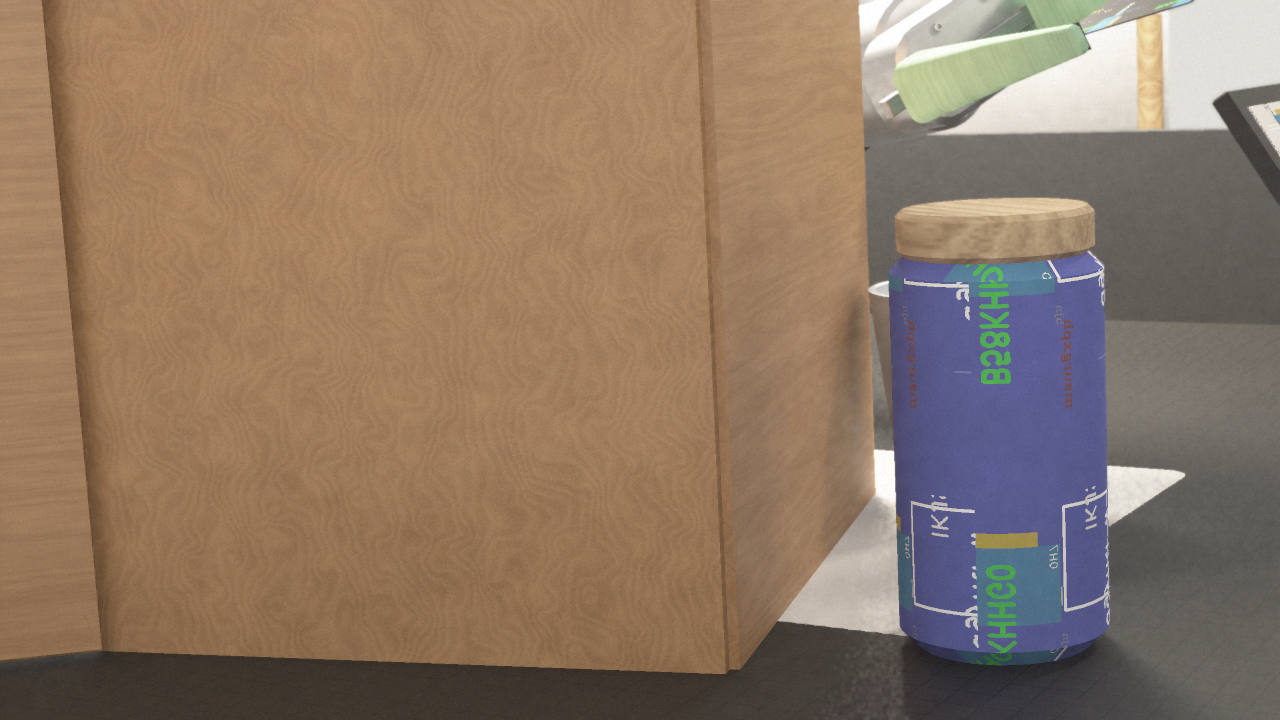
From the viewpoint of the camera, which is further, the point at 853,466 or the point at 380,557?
the point at 853,466

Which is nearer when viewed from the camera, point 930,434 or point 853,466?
point 930,434

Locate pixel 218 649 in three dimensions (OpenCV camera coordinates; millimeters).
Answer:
(-146, 100, 750)

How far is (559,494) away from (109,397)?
0.165 metres

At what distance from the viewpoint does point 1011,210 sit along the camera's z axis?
68.4 cm

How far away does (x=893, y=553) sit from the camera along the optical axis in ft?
2.763

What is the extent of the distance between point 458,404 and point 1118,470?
37.8 centimetres

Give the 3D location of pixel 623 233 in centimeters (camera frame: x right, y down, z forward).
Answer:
(-0.5, -4.0, 68.4)

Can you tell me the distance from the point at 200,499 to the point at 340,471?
5.4cm

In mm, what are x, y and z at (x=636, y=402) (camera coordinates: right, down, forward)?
(-1, 14, 693)

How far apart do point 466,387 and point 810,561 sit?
0.568 ft

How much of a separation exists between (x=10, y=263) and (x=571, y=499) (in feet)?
0.679

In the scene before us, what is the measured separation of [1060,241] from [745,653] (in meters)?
0.169

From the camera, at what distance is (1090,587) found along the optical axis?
27.30 inches

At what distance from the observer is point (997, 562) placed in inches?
26.88

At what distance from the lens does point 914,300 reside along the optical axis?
68.5cm

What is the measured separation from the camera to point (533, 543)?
711 millimetres

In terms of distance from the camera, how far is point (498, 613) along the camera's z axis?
71.8cm

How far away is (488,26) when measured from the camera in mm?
685

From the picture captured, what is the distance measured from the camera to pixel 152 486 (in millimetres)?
746
